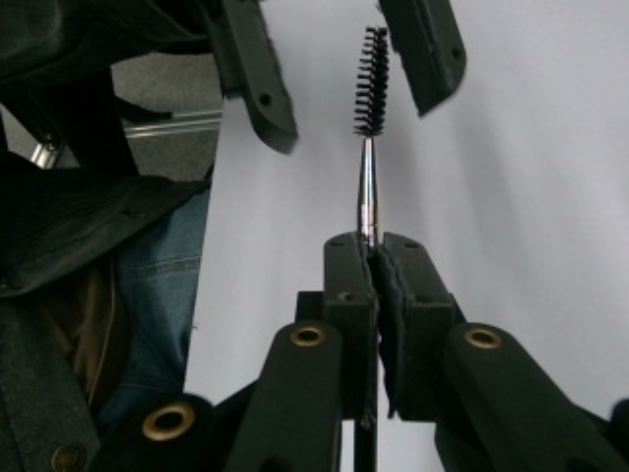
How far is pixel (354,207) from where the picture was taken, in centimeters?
Pixel (354,207) sits about 24.4 centimeters away.
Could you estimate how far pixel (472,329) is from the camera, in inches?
It's 2.8 inches away.
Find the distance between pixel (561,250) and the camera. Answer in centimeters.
It's about 20.7 centimeters away.
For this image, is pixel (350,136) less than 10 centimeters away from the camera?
No.
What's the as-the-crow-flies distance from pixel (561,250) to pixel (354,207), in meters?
About 0.108 meters, straight-line.
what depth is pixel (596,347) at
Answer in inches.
It's 7.1 inches away.
